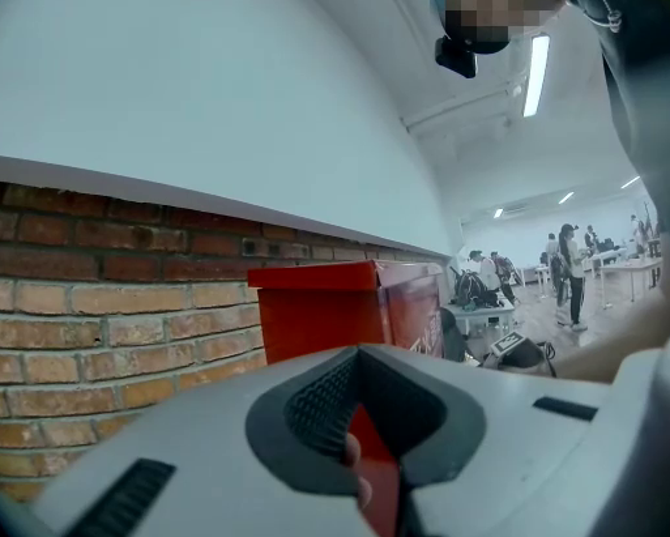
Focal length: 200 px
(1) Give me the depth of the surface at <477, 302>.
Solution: Roughly 1.961 m.
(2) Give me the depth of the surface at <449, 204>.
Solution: Roughly 2.678 m.
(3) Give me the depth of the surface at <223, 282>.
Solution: Roughly 0.438 m.
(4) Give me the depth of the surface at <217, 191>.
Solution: Roughly 0.306 m.
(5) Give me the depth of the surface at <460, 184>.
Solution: Roughly 2.471 m.
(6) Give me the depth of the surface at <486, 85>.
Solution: Roughly 0.986 m.
